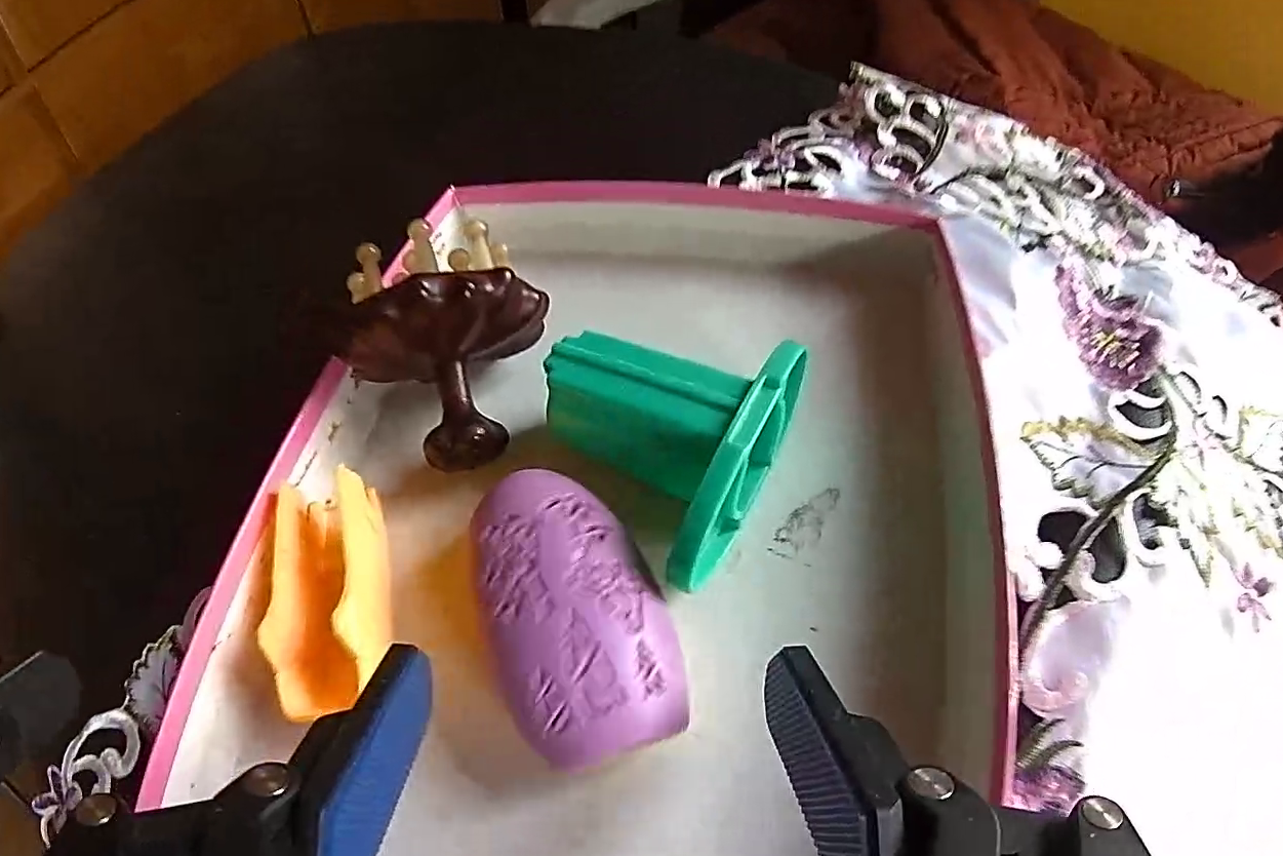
In reality, the lilac egg located at column 580, row 633 is 38 millimeters wide.
Looking through the camera, the lilac egg located at column 580, row 633 is about 129 millimeters away.
Measured from the camera, the green flanged spool is 142 millimeters away.
